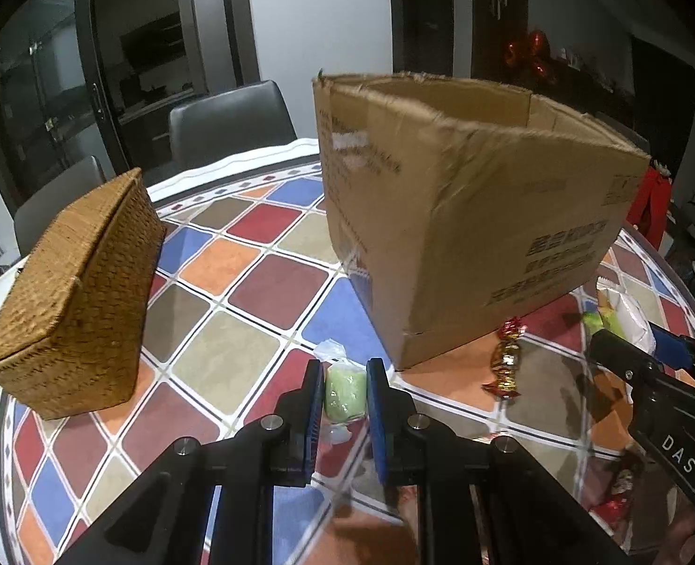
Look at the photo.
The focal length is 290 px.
(1) If you measured straight from the cardboard box at (465, 238) to the pale green candy at (344, 393) with a ruler, what would you get?
a. 13.8 cm
b. 7.5 cm
Solution: b
(2) Depth-wise, the counter at (235, 346) or the cardboard box at (465, 238): which comes first?
a. the counter
b. the cardboard box
Solution: b
(3) how far is point (237, 84) from the counter at (235, 346) in real life
a. 126.0 cm
b. 44.0 cm
c. 74.4 cm
Solution: a
(4) Is the separation between the pale green candy at (344, 393) and the camera under 4.5 cm?
a. No
b. Yes
Solution: a
(5) distance point (339, 511) and point (426, 243)
a. 14.3 cm
b. 30.9 cm
c. 144.6 cm
d. 66.8 cm
Solution: a
(6) Tell me the distance between point (169, 313) and point (254, 73).
a. 114.2 cm
b. 79.6 cm
Solution: a
